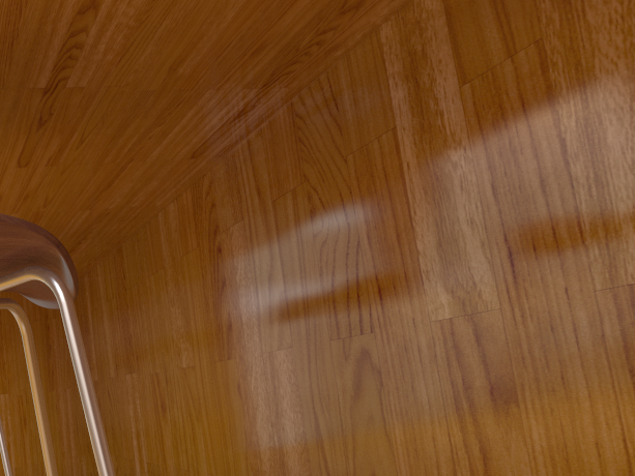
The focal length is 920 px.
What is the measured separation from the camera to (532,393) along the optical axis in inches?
29.7

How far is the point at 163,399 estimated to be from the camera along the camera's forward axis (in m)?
1.85

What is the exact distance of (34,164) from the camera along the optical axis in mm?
1251

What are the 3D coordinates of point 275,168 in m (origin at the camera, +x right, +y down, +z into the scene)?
(-0.06, -0.09, 1.21)

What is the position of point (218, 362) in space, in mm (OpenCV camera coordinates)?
(-162, 203, 1502)

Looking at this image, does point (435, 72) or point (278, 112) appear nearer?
point (435, 72)

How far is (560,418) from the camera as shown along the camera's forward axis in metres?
0.73

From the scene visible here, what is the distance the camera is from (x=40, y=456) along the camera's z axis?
8.08 feet

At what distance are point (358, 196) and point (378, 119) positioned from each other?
10 centimetres

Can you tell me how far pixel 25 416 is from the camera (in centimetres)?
246

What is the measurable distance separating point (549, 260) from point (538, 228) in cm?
3

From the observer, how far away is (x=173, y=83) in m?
1.00

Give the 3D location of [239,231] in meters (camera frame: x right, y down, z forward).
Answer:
(-0.12, -0.01, 1.36)

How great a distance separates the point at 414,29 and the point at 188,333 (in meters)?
0.92

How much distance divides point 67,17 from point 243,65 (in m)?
0.24

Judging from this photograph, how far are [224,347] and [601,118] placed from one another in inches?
36.2

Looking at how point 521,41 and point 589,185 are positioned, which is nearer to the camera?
point 589,185

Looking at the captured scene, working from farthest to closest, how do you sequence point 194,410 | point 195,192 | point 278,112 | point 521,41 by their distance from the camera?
point 194,410
point 195,192
point 278,112
point 521,41

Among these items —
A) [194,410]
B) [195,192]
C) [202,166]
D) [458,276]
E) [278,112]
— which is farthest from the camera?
[194,410]

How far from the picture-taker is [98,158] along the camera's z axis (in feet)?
4.19

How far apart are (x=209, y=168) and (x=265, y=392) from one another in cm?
37

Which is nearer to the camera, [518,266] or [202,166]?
[518,266]

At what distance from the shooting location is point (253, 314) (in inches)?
52.5
